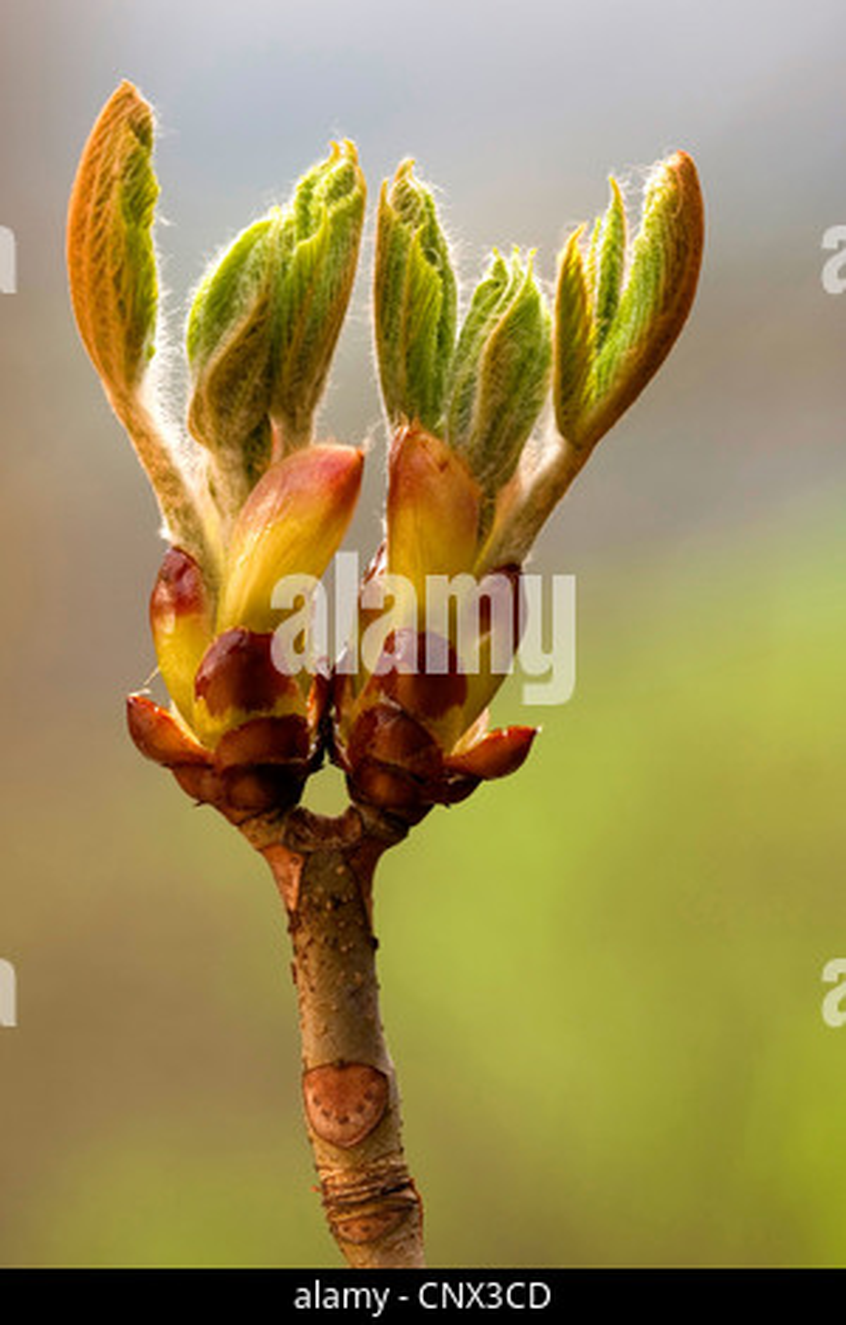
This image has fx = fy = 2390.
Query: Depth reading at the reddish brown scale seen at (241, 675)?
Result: Approximately 8.7 in.
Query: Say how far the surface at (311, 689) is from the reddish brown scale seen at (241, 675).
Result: Approximately 0.5 in.
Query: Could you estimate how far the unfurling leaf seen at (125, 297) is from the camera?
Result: Approximately 8.9 in.
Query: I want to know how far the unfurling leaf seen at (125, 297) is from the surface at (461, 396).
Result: Approximately 1.3 in.
